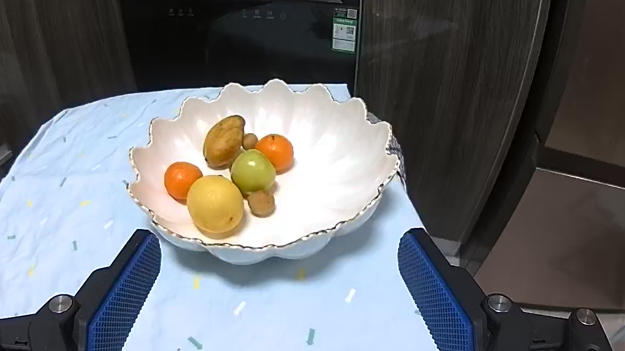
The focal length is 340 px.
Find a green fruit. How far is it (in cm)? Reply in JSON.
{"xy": [253, 172], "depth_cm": 35.5}
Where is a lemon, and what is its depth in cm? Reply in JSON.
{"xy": [213, 197], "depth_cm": 30.9}
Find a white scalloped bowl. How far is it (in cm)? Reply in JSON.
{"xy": [343, 167], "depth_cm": 40.0}
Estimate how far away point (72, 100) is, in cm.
73.8
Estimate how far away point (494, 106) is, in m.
0.551
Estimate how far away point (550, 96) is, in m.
0.427
